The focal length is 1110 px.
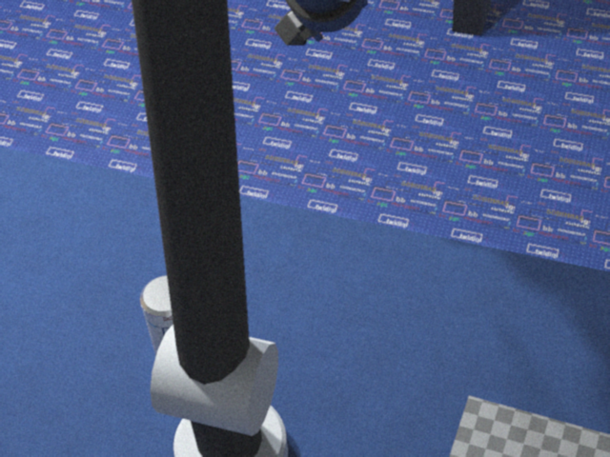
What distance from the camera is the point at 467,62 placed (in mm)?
2602

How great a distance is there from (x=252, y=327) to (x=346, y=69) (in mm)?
1434

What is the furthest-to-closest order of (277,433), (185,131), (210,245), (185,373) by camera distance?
(277,433) → (185,373) → (210,245) → (185,131)

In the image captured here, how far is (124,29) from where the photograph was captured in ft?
9.049

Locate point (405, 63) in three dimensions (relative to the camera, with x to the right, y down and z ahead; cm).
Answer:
(23.7, -39.0, 261.3)

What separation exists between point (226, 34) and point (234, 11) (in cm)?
202.3

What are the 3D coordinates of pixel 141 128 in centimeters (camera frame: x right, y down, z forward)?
(-37.2, -22.9, 252.3)

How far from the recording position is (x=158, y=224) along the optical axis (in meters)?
1.381

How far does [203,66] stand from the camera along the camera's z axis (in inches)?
31.09

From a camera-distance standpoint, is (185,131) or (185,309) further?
(185,309)

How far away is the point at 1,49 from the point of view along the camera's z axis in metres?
2.734

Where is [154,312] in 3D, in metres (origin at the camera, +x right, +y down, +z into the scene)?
(-0.153, 0.086, 1.127)

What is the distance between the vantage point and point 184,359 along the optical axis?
998mm

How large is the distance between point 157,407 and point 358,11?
17.29 inches

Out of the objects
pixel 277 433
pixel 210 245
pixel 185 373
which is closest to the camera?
pixel 210 245

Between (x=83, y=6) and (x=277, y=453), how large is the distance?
1957 millimetres

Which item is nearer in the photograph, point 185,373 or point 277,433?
point 185,373

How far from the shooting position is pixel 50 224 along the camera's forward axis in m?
1.392

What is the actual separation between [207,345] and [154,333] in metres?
0.198

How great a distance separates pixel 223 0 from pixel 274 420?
0.517m

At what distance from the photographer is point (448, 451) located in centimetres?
115.2

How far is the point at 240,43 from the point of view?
2696 mm

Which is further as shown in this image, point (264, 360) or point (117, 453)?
point (117, 453)
